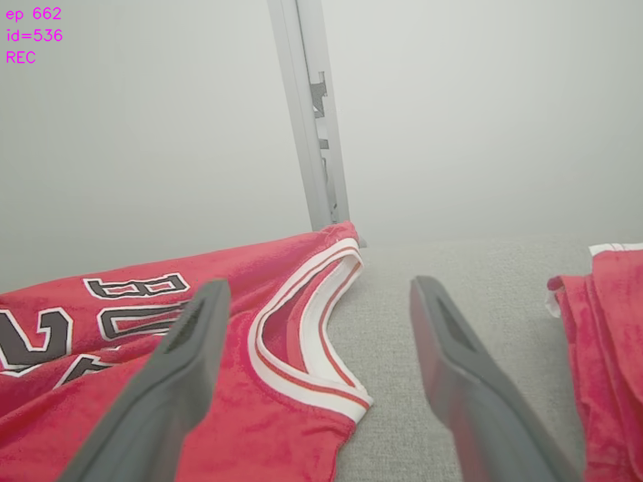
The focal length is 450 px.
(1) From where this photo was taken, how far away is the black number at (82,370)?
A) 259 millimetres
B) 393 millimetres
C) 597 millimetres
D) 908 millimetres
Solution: A)
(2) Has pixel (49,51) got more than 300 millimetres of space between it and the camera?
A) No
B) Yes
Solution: B)
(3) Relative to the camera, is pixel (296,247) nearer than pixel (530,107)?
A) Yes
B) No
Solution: A)
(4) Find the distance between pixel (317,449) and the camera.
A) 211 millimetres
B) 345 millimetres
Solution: A)
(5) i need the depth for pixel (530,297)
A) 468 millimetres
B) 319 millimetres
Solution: B)
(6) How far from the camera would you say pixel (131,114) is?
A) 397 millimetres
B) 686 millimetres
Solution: B)
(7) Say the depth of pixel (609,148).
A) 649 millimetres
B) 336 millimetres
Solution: A)
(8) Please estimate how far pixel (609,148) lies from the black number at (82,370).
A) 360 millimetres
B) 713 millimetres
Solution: B)
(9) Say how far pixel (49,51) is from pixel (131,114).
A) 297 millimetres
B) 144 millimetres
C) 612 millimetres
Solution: B)
